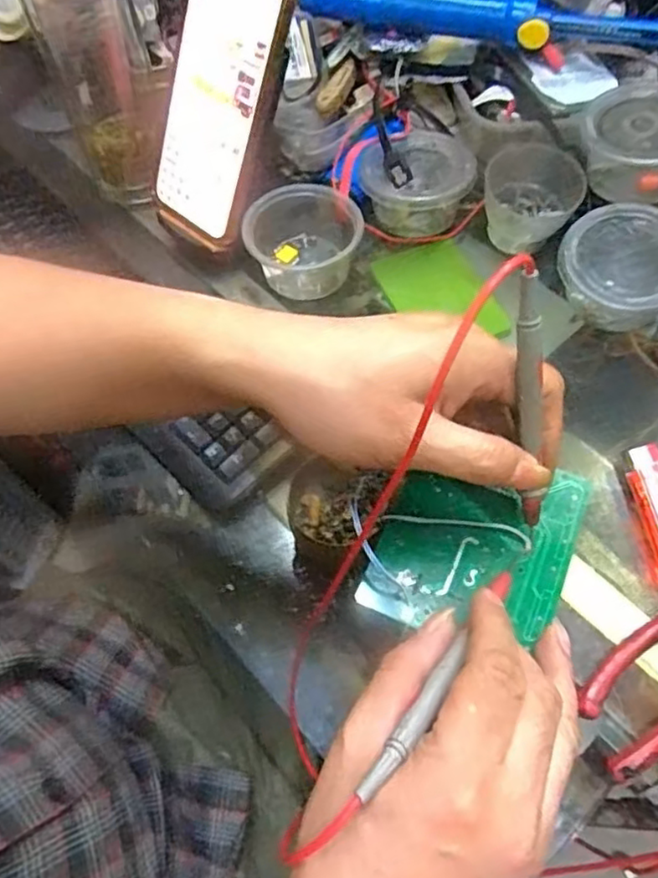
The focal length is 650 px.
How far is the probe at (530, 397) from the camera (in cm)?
28.6
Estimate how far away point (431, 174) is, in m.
0.43
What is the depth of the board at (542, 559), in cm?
33.5
